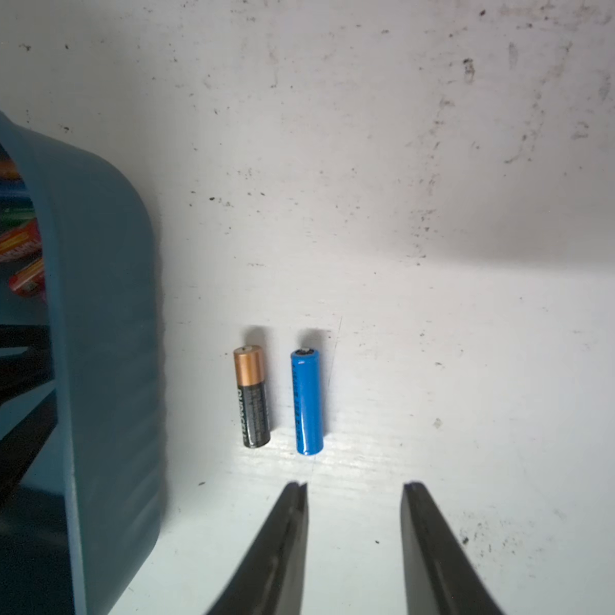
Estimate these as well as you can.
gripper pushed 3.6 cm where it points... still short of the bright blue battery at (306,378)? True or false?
True.
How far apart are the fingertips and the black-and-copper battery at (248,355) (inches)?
approx 3.6 in
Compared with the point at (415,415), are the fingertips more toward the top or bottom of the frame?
The fingertips are closer to the bottom edge than the point at (415,415).
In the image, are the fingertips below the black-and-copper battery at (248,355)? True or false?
True.
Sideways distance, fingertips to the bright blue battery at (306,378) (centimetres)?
Just about 2.0 cm left.
